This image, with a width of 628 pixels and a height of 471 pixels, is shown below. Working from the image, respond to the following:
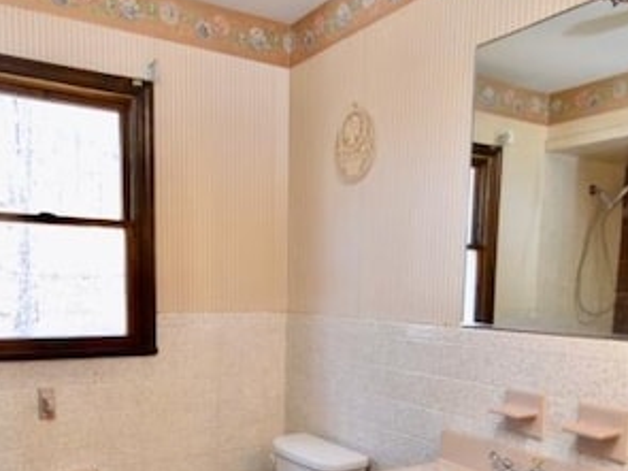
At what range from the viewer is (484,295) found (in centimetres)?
178

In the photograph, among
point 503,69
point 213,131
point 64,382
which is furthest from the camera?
point 213,131

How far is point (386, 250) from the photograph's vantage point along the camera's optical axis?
2.13 meters

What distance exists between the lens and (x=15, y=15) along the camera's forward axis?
219cm

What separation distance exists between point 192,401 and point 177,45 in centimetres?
146

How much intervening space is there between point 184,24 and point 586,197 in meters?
1.71

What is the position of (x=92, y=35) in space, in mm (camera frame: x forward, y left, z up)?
(2324, 832, 730)

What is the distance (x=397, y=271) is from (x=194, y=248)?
0.90m

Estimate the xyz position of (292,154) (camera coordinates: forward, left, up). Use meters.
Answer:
(2.72, 0.10, 0.34)

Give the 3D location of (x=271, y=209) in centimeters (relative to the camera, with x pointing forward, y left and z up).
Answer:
(269, 19, 10)

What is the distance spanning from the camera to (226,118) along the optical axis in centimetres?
260

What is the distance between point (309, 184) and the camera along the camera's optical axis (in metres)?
2.58

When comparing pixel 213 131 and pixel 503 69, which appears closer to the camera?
pixel 503 69

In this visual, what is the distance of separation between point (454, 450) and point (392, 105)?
1.20 metres

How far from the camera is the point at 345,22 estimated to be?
7.95 feet

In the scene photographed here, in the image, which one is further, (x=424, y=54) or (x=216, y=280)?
(x=216, y=280)

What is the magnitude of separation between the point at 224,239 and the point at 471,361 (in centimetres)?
124

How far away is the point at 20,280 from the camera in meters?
2.14

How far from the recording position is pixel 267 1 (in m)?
2.55

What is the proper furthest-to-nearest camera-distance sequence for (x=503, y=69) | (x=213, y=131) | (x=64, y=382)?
(x=213, y=131)
(x=64, y=382)
(x=503, y=69)

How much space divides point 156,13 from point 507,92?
56.0 inches

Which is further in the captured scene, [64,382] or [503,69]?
[64,382]

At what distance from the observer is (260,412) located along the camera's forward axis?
2582 mm
